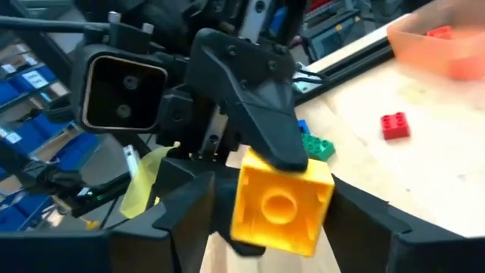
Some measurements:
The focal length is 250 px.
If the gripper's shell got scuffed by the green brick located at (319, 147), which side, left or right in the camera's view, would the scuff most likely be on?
right
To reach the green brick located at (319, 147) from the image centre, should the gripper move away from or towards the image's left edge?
away from
